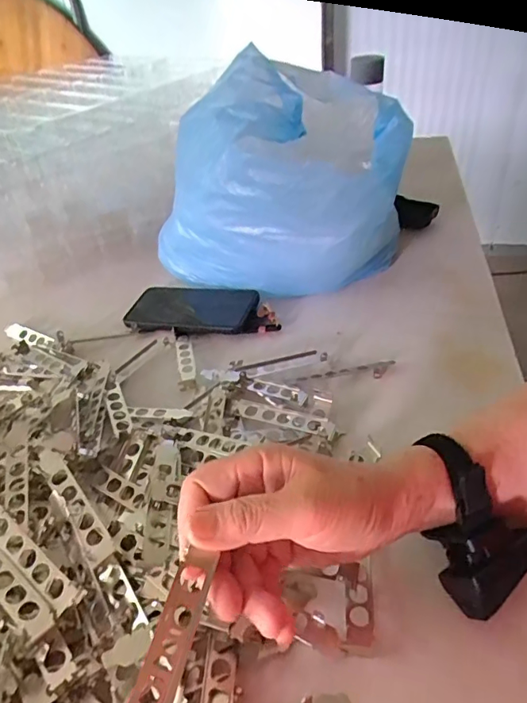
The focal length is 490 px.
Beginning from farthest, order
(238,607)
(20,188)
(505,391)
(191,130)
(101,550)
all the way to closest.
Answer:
(20,188) > (191,130) > (505,391) > (101,550) > (238,607)

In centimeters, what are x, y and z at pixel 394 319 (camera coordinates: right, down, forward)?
(15.1, -3.7, 56.2)

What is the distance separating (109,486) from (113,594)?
98mm

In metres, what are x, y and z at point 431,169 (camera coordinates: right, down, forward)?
(0.322, -0.349, 0.935)

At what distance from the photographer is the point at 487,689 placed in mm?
291

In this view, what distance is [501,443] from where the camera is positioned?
33.2 centimetres

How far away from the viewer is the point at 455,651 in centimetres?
30.7

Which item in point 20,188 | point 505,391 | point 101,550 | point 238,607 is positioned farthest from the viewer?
point 20,188

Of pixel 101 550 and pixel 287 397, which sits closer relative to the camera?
pixel 101 550

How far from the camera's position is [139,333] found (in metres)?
0.586

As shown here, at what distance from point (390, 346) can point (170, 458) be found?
0.261 meters

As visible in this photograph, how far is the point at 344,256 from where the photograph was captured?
21.31 inches

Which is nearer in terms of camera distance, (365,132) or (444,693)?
(444,693)

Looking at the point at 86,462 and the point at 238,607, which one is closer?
the point at 238,607

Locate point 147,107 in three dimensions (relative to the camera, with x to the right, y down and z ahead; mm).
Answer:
(-154, -323, 645)

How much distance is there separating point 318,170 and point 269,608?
1.100 feet

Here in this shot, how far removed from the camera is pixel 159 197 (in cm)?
73.0

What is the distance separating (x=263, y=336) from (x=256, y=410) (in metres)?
0.127

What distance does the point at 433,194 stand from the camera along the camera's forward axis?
1.007 m

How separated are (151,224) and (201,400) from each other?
36.5 cm

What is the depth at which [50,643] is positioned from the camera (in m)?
0.312

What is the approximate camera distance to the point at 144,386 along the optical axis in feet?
1.689

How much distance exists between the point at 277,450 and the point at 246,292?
346 mm
